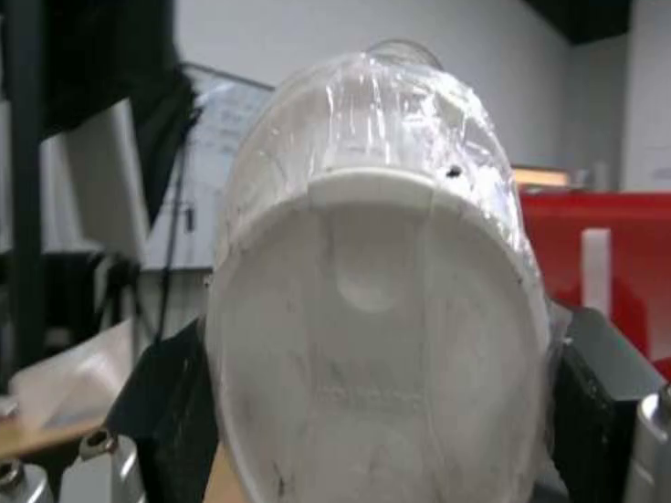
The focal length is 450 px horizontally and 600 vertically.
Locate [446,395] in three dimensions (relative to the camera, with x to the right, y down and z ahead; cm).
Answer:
(2.7, 2.6, 10.8)

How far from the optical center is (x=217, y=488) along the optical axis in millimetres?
593

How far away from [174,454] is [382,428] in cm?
4.9

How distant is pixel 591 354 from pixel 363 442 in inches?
2.16

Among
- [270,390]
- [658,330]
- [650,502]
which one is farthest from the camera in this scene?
[658,330]

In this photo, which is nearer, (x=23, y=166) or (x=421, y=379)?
(x=421, y=379)

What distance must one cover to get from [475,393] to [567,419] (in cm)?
2.2

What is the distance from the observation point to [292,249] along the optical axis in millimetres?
104

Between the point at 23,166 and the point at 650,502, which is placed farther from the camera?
the point at 23,166

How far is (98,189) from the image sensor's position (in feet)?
3.341

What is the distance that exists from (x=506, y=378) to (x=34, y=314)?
673mm

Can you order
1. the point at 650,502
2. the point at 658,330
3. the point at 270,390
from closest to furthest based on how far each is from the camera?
1. the point at 650,502
2. the point at 270,390
3. the point at 658,330

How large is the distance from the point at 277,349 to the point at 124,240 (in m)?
1.043

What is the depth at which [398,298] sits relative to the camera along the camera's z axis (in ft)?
0.342

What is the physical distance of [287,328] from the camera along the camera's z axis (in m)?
0.109

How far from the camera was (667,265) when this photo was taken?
47.8cm

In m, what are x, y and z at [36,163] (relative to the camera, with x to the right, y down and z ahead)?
(-0.401, -0.088, 0.588)

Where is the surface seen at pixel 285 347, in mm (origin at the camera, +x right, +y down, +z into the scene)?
(-13, 18, 110)

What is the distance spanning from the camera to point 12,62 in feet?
1.880

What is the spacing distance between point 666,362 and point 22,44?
0.825 m

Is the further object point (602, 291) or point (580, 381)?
point (602, 291)

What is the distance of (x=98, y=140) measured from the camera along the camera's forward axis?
981mm

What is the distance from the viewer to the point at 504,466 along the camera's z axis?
0.349 ft
